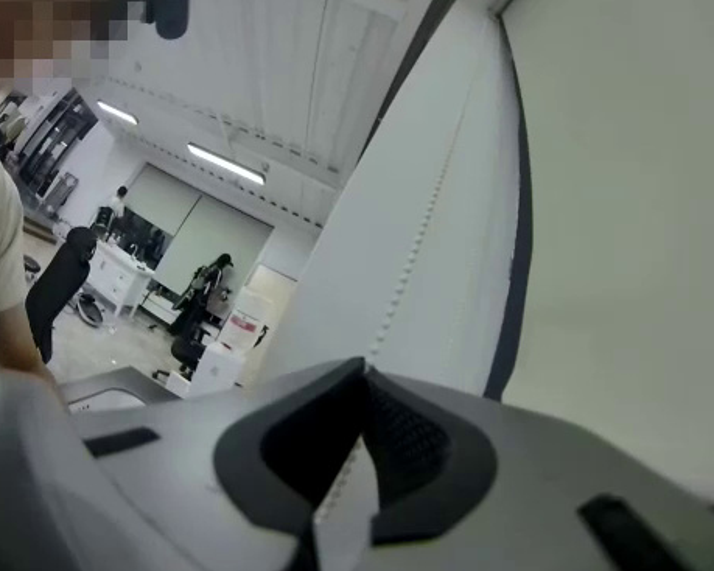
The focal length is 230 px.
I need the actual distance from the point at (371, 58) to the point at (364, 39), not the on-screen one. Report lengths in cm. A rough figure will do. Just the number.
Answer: 12
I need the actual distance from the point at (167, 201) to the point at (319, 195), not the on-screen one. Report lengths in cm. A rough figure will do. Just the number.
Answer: 300
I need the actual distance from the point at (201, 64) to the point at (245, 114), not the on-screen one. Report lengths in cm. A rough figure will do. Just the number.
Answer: 66
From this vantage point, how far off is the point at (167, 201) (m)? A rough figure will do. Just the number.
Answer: 3.44
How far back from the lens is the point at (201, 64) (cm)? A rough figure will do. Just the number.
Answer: 135
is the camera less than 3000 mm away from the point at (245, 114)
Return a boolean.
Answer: true
